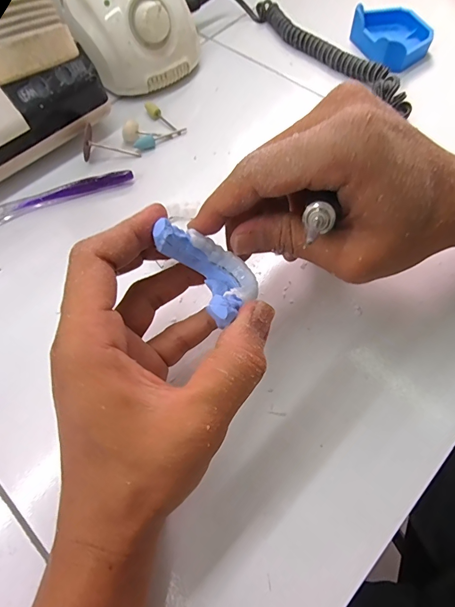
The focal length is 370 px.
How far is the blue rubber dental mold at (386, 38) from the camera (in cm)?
36.4
